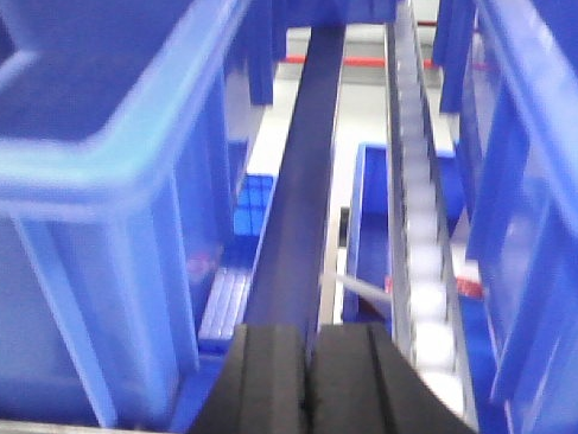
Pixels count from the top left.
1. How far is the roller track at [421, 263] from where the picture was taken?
15.9in.
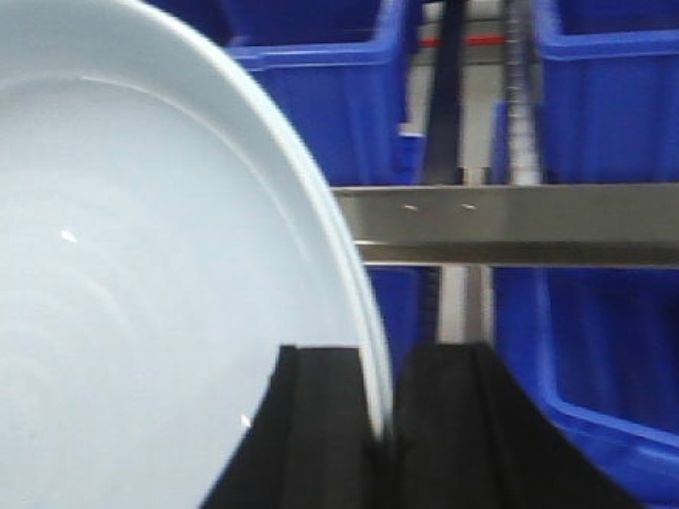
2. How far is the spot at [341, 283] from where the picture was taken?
5.1in.
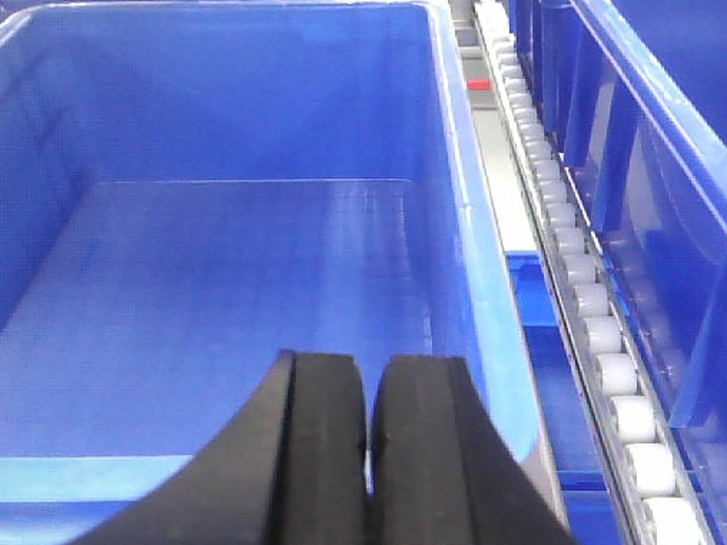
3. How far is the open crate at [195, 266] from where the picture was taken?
20.7in.
